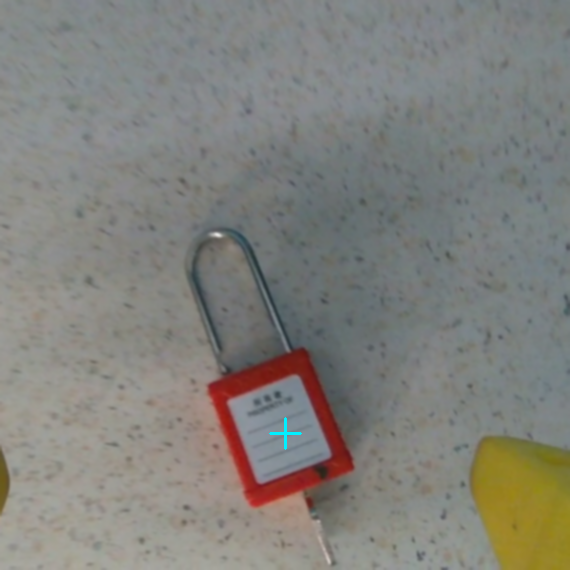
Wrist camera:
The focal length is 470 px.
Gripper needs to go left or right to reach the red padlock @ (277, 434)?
right
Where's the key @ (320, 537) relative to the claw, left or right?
right
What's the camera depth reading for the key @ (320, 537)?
17.0 centimeters
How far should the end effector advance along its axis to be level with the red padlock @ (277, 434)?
5.4 centimeters
